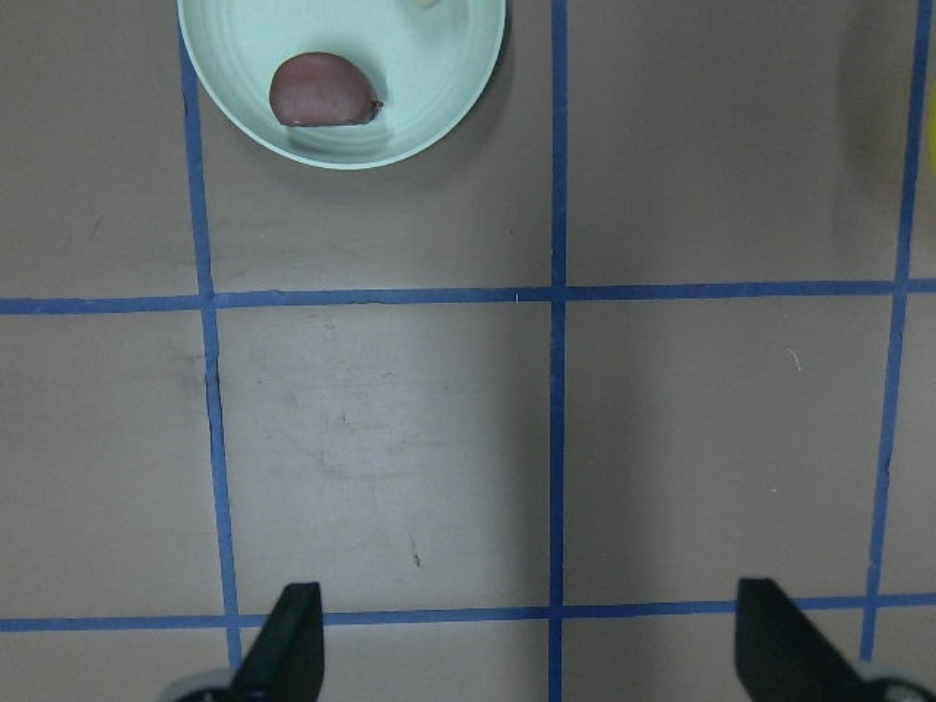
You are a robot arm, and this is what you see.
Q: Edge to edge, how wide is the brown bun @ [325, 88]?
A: 4.2 cm
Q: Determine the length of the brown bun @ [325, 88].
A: 6.1 cm
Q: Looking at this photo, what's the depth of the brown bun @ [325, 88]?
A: 40.5 cm
